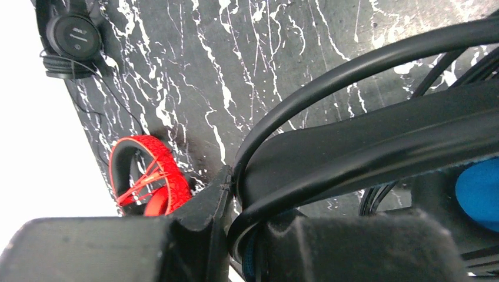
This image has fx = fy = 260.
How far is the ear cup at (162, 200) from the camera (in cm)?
35.9
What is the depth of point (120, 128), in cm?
46.2
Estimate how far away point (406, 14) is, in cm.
20.6
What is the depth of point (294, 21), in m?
0.254
